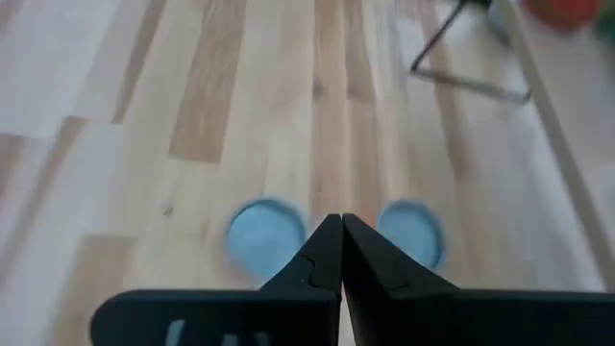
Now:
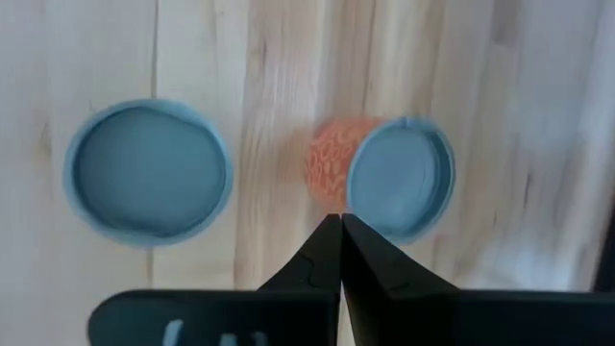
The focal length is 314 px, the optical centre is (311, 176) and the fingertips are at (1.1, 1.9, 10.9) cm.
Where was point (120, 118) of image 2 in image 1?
[250, 209]
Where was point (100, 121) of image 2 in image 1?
[240, 211]
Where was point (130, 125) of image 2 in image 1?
[253, 213]
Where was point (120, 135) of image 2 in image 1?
[250, 217]
